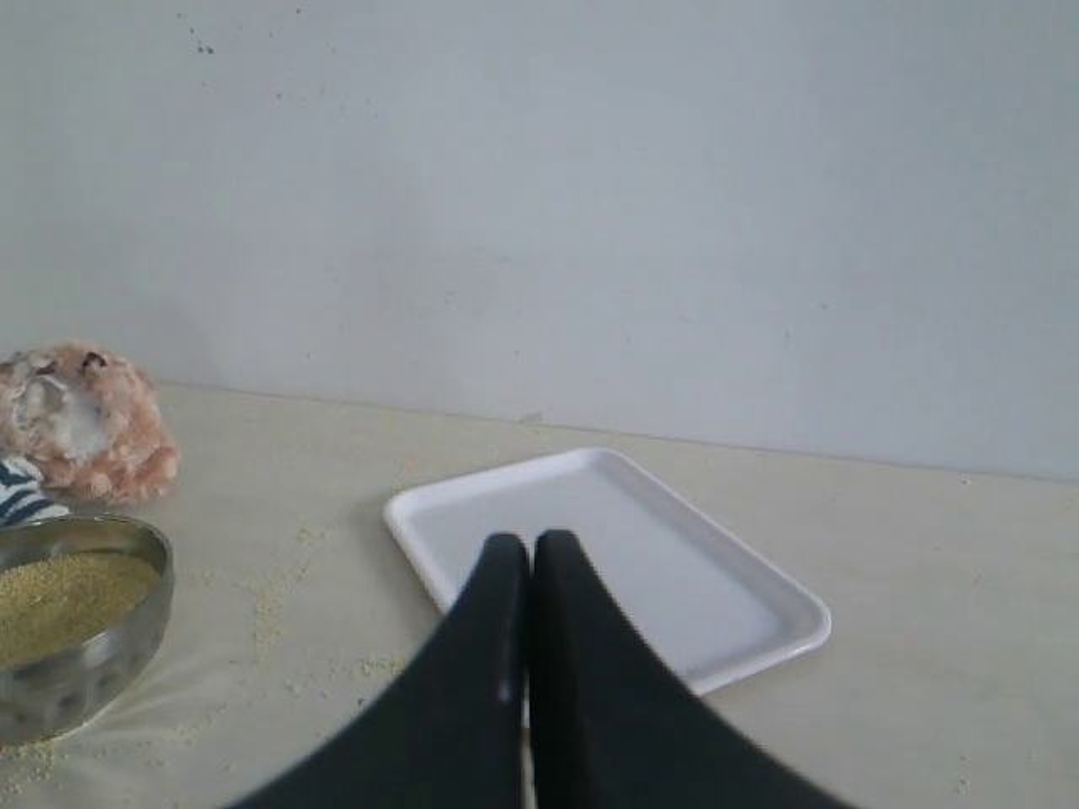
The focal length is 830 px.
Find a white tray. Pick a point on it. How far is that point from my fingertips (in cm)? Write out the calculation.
Where the fingertips would meet: pixel (531, 590), depth ≈ 12.0 cm
White tray: pixel (725, 616), depth ≈ 48.1 cm
Forward = object depth - fingertip depth = 48.1 - 12.0 = 36.1 cm
Right of the fingertips ≈ 11.0 cm
Down from the fingertips ≈ 11.0 cm
Distance = sqrt(forward^2 + right^2 + down^2) = sqrt(36.1^2 + 11.0^2 + 11.0^2) = 39.3 cm
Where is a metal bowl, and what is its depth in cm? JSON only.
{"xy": [51, 695], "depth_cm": 36.7}
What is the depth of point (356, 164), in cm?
67.9
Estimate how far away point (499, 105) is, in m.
0.626
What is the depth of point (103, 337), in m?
0.830
